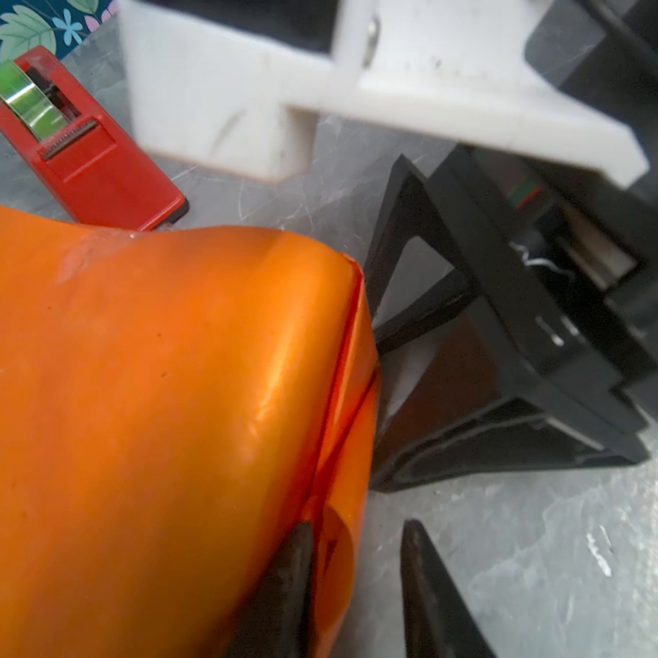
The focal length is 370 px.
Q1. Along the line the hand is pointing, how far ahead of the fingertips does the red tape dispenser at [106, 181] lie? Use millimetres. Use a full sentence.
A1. Along where the gripper points, the separation between its tips and the red tape dispenser at [106, 181] is 165 millimetres.

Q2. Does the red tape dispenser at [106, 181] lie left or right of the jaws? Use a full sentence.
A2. Relative to my fingers, the red tape dispenser at [106, 181] is on my left.

